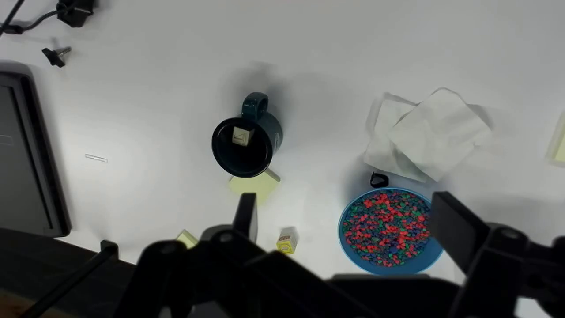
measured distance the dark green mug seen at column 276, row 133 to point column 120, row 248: 558 mm
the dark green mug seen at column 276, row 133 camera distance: 554 mm
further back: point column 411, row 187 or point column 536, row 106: point column 411, row 187
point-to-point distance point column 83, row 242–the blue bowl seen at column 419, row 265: 818 mm
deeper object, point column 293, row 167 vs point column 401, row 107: point column 293, row 167
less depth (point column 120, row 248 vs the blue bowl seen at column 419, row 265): the blue bowl seen at column 419, row 265
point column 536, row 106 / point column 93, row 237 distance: 980 mm
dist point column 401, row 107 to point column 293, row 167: 219 mm
